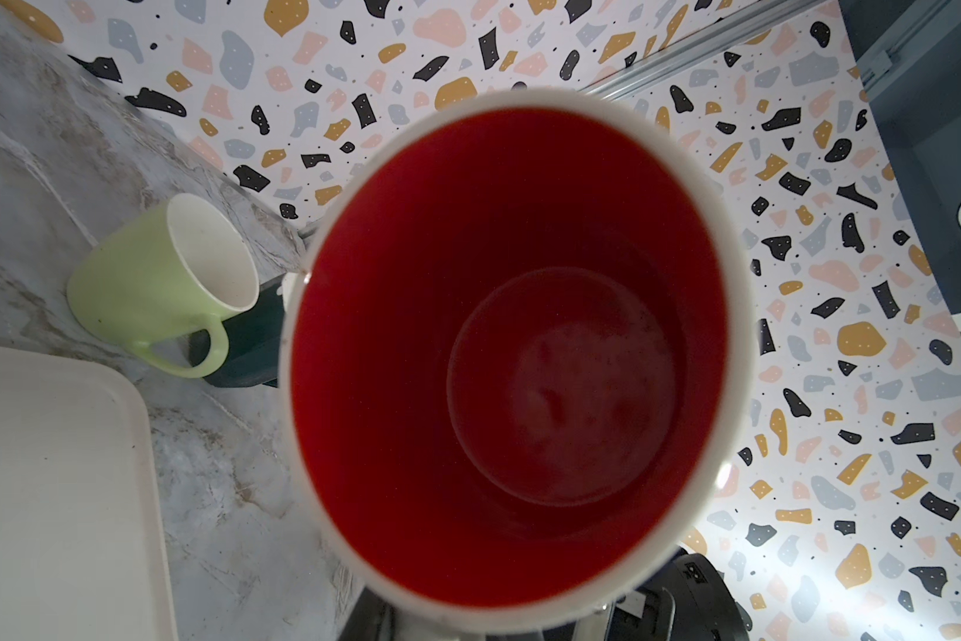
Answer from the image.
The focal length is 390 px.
The handle at (219, 342): nearer than 40 cm to the end effector's fingertips?
yes

The green mug: nearer than 11 cm to the end effector's fingertips?
no

